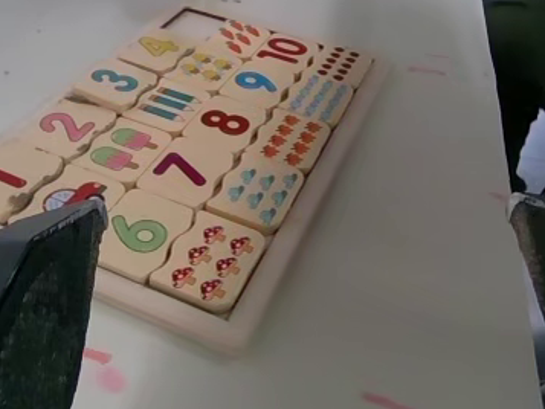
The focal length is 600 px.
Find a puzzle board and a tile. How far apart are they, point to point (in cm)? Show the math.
Puzzle board: at (211, 151), depth ≈ 24.4 cm
Tile: at (214, 258), depth ≈ 20.1 cm
Gap in the image plane ≈ 3.6 cm
Depth gap = 24.4 − 20.1 = 4.3 cm
Straight-line distance = √(gap in the image plane² + depth gap²) = √(3.6² + 4.3²) = 5.6 cm
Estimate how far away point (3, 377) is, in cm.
6.3
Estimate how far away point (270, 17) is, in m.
0.356
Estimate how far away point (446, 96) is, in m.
0.306
